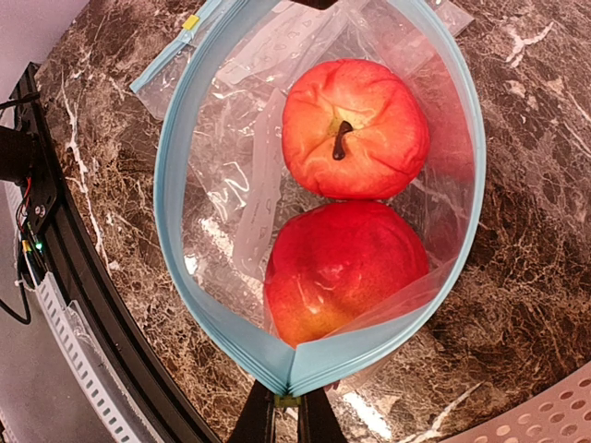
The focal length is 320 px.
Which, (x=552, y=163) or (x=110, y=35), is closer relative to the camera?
(x=552, y=163)

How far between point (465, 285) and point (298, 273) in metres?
0.12

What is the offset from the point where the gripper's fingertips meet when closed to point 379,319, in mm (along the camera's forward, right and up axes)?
(1, 29, 21)

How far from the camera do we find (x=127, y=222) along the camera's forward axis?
9.57 inches

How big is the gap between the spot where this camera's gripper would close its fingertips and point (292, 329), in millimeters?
22

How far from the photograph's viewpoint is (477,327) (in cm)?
15.9

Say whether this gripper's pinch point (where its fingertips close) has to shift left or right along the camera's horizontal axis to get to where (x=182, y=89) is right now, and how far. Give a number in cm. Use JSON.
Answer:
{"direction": "left", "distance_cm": 3.7}

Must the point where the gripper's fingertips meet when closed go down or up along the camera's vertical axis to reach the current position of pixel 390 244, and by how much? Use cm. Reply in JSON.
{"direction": "up", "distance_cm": 4.4}

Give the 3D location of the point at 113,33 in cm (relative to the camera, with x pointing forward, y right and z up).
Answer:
(28.3, -20.1, 21.8)

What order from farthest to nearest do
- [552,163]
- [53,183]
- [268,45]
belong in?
1. [53,183]
2. [268,45]
3. [552,163]

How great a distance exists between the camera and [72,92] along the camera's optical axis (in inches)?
11.62

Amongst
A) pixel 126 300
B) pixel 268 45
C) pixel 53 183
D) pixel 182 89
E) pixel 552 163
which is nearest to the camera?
pixel 182 89

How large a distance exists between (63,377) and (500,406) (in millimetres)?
409

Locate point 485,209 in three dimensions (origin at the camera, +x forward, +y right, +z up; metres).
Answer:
(0.164, 0.118, 0.008)

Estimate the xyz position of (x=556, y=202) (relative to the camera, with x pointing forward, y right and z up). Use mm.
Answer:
(148, 169, 12)

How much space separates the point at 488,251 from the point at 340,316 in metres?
0.12

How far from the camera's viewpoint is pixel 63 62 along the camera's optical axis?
1.035 feet

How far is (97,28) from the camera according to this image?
0.30 metres

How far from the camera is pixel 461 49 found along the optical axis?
0.17 metres

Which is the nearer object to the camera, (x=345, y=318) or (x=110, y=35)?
(x=345, y=318)

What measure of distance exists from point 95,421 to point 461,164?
40.0cm

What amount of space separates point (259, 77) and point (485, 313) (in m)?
0.22

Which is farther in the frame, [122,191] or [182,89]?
[122,191]

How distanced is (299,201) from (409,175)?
91 mm

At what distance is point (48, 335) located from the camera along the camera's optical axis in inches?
10.80

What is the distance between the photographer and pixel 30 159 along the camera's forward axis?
0.920ft

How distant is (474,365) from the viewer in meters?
0.16
